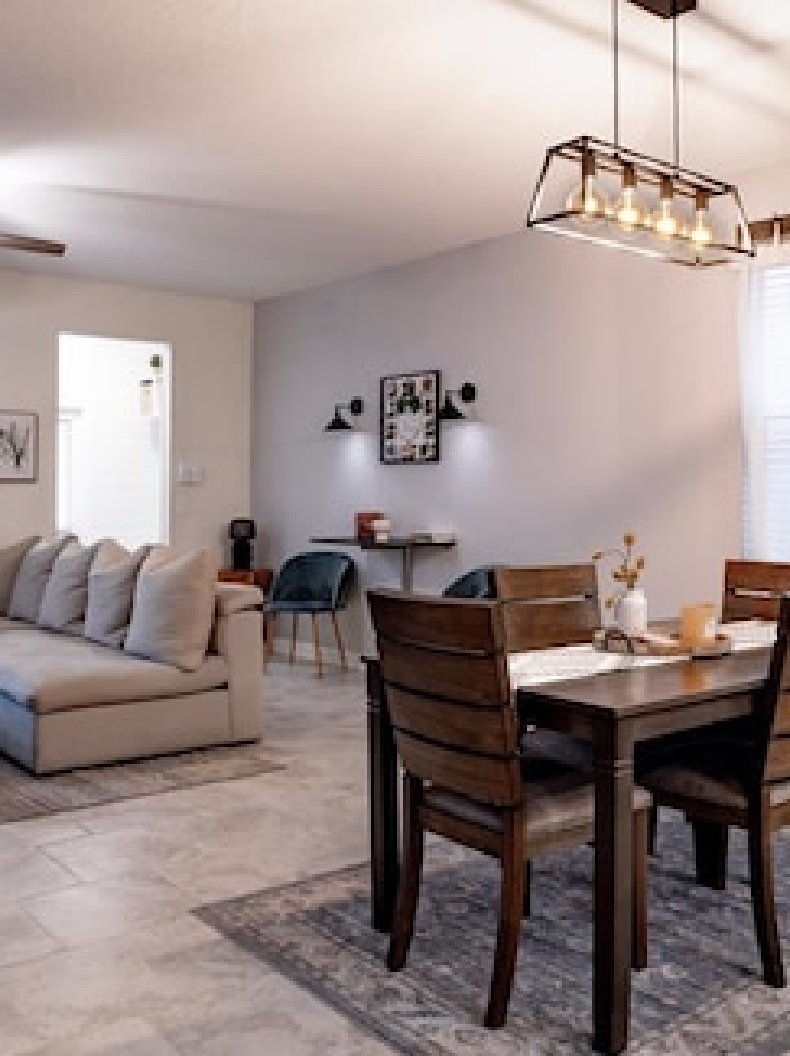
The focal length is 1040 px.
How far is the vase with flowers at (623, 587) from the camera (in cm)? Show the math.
Edges: (621, 534), (644, 635)
Actual size ~ 29.3 cm
Size in pixels = sqrt((644 - 621)**2 + (635 - 534)**2) = 104 px
Depth = focal length * actual size / size in pixels = 1040 * 29.3 / 104 = 293.0 cm
